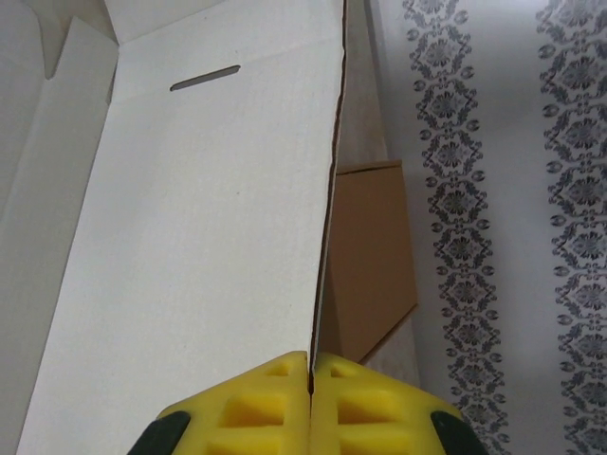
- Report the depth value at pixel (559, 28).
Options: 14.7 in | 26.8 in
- 14.7 in
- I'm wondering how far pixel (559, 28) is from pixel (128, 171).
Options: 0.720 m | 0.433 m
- 0.433 m
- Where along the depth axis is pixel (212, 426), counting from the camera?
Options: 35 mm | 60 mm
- 60 mm
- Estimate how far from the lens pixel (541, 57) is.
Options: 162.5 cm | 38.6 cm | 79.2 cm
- 38.6 cm
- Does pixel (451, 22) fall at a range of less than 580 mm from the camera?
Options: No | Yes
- Yes
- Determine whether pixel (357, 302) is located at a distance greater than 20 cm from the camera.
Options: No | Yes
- Yes
